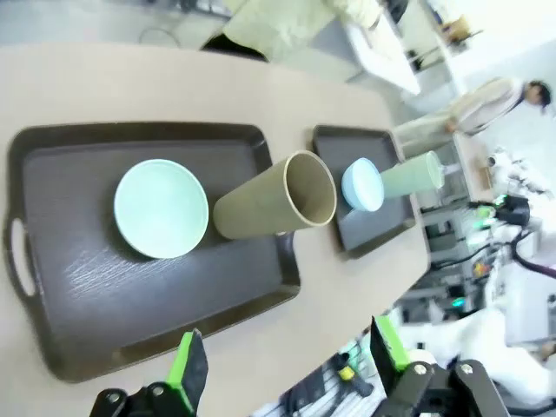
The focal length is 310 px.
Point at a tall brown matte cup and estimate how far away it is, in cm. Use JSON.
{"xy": [261, 208], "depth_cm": 36.4}
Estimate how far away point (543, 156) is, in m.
2.52
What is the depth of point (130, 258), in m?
0.36
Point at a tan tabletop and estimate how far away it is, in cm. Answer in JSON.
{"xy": [347, 286], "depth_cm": 64.4}
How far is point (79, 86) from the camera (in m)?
0.33
